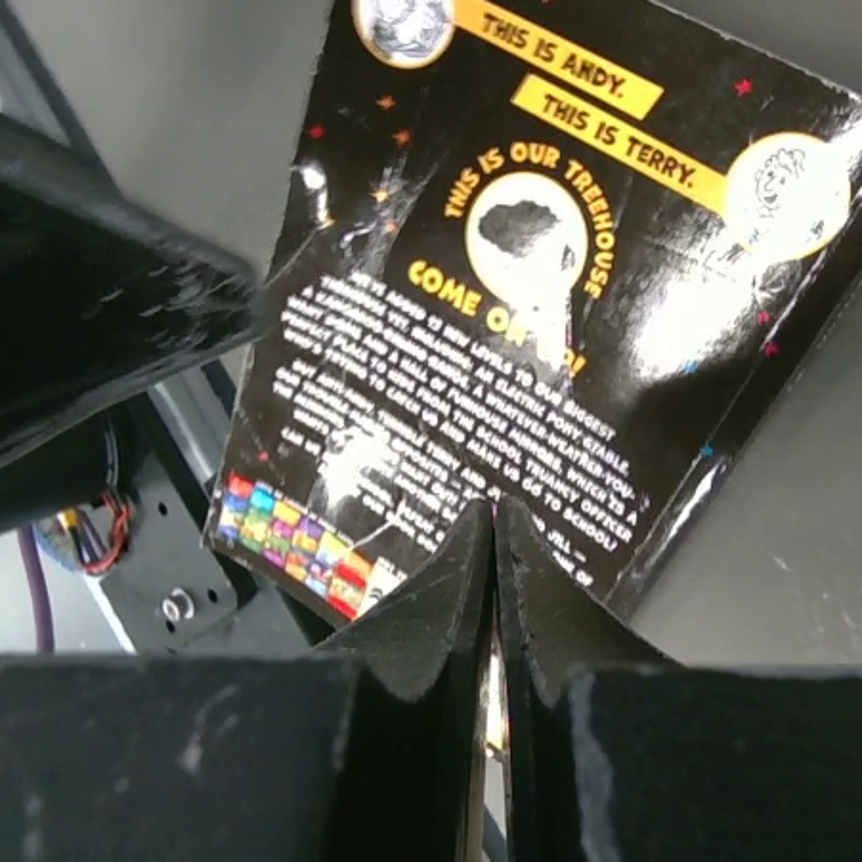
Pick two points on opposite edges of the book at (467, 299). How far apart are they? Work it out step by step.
Physical size ≈ 12.5 cm
Edges: (285, 218), (752, 427)
Size in the image = √((752 − 285)² + (427 − 218)²) = 512 px
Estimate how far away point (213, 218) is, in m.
0.255
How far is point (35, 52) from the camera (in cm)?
28.3
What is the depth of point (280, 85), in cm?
22.4
